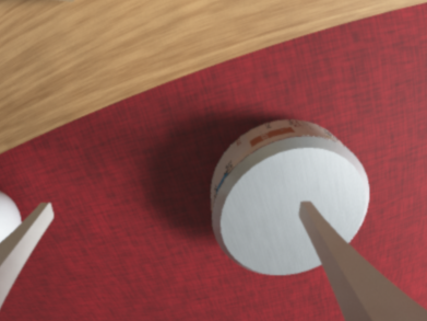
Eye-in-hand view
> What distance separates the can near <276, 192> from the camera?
14.4cm.
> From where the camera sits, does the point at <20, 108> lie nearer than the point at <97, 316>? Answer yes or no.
Yes.
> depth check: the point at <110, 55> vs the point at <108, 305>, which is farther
The point at <108, 305>.
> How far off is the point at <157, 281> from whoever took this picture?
21.3cm.
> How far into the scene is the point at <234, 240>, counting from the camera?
15.5cm.
